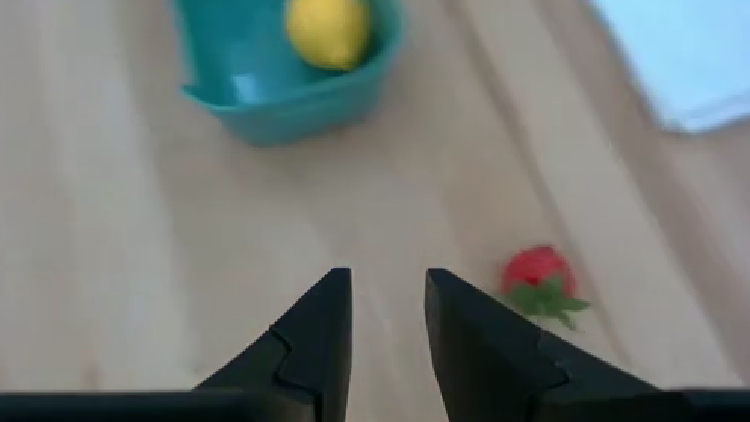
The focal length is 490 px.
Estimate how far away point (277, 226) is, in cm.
24.7
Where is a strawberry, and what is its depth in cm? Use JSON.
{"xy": [536, 279], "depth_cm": 20.9}
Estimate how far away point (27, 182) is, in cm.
26.2
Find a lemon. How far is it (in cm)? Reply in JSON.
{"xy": [324, 20], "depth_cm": 23.6}
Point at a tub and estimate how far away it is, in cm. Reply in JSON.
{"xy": [238, 83], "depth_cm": 27.0}
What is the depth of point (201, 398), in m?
0.036
